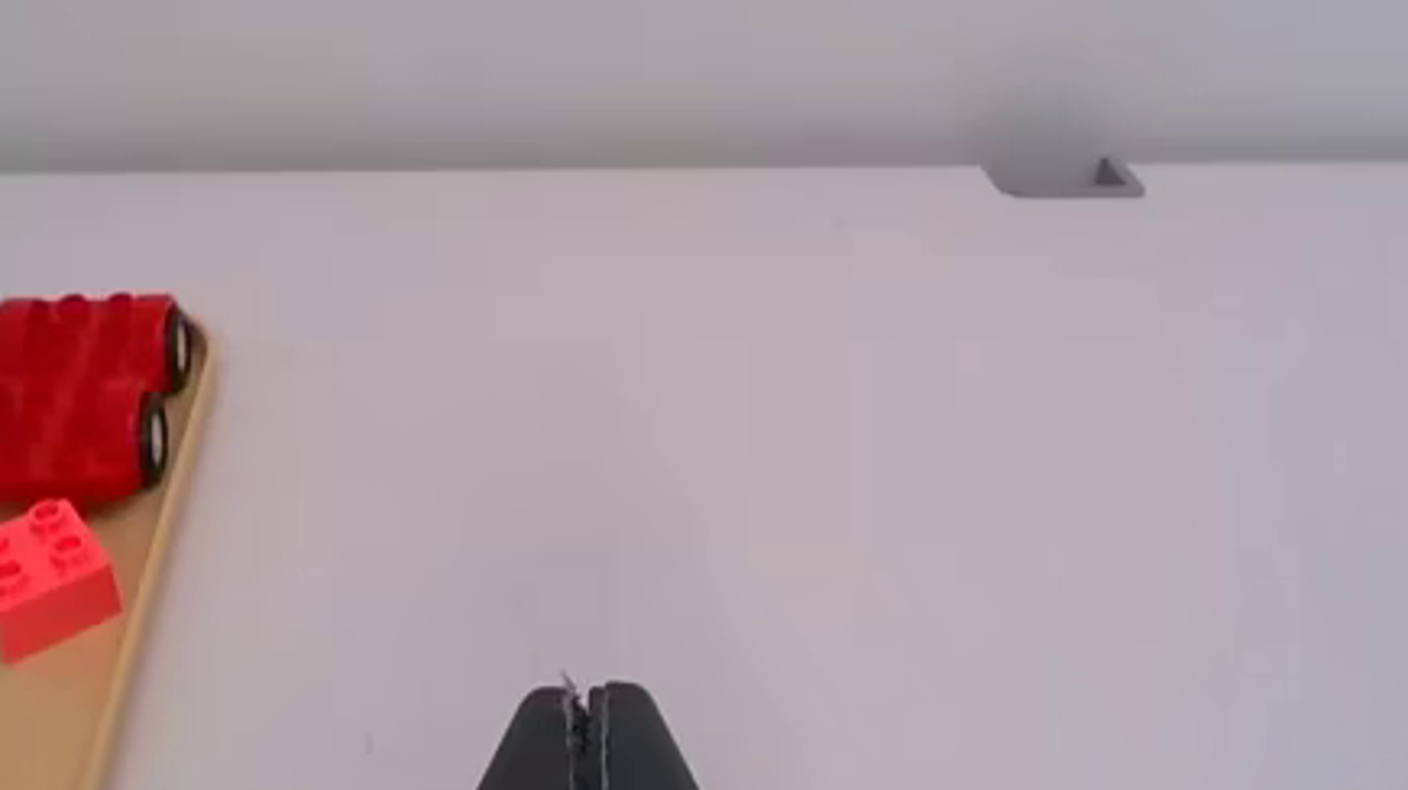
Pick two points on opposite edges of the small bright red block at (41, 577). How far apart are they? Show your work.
Real span ≈ 3.6 cm
Opposite edges: (16, 518), (68, 637)
Apparent span = √((68 − 16)² + (637 − 518)²) = 130 px
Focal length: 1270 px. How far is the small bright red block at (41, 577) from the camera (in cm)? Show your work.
Distance = focal length × real span ÷ apparent span = 1270 × 3.6 ÷ 130 = 35.2 cm
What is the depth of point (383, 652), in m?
0.336
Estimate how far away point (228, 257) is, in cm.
50.0
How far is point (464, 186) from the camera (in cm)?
55.1
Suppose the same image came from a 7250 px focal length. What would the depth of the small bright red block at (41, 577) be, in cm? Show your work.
Distance = focal length × real span ÷ apparent span = 7250 × 3.6 ÷ 130 = 200.8 cm
